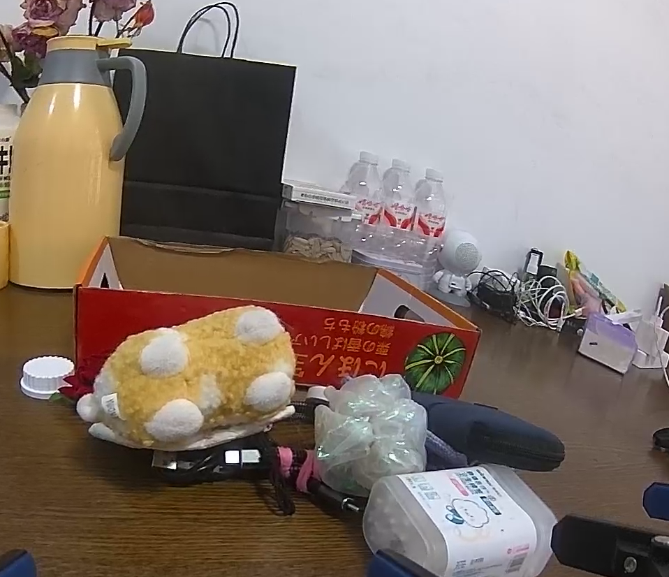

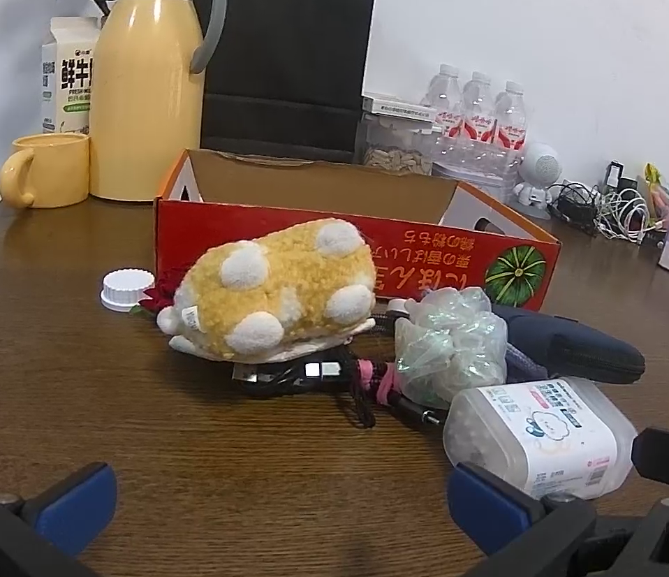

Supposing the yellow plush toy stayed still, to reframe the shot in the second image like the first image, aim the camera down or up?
Up
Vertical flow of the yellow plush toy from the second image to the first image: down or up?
Down
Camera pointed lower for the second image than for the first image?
Yes
